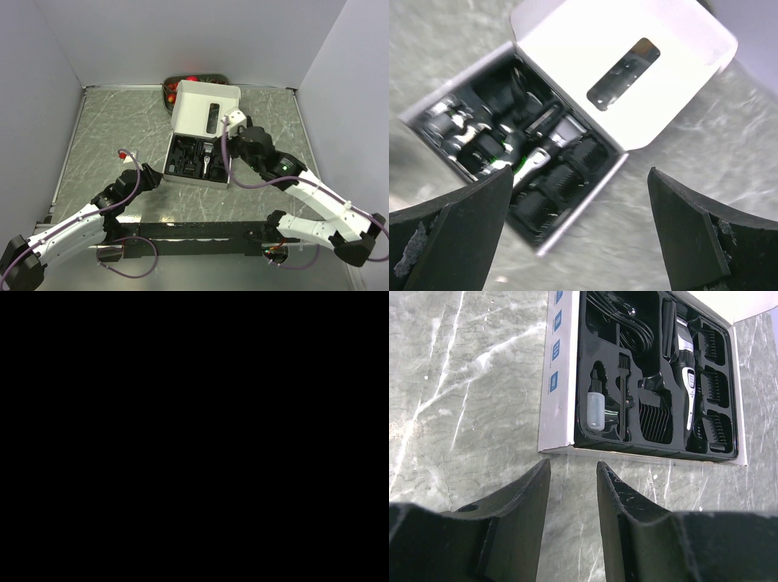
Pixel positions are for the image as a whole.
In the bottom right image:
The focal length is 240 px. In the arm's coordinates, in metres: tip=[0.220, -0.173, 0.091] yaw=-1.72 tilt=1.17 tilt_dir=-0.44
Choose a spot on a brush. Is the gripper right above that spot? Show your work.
Brush: at (623, 391)
Spot straight below the gripper: (526, 471)
Offset right in the image ≈ 0.067 m
Offset up in the image ≈ 0.074 m
Image right, in the arm's axes = (cos(yaw), sin(yaw)) = (cos(-1.72), sin(-1.72)) = (-0.149, -0.989)
Image up, in the arm's axes = (-sin(yaw), cos(yaw)) = (0.989, -0.149)
Move = offset right × image right + offset up × image up = 0.067 × (-0.149, -0.989) + 0.074 × (0.989, -0.149) = (0.063, -0.077) m
Target = tip + move = (0.220, -0.173) + (0.063, -0.077) = (0.283, -0.250) m
Distance to move = √(0.063² + (-0.077)²) = 0.099 m
Lined up (within 0.02 m)? 0.099 ≥ 0.02, so no
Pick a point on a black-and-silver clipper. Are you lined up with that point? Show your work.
Black-and-silver clipper: at (687, 370)
Spot straight below the gripper: (526, 471)
Offset right in the image ≈ 0.170 m
Offset up in the image ≈ 0.125 m
Image right, in the arm's axes = (cos(yaw), sin(yaw)) = (cos(-1.72), sin(-1.72)) = (-0.149, -0.989)
Image up, in the arm's axes = (-sin(yaw), cos(yaw)) = (0.989, -0.149)
Move = offset right × image right + offset up × image up = 0.170 × (-0.149, -0.989) + 0.125 × (0.989, -0.149) = (0.098, -0.187) m
Target = tip + move = (0.220, -0.173) + (0.098, -0.187) = (0.318, -0.360) m
Distance to move = √(0.098² + (-0.187)²) = 0.211 m
Lined up (within 0.02 m)? 0.211 ≥ 0.02, so no
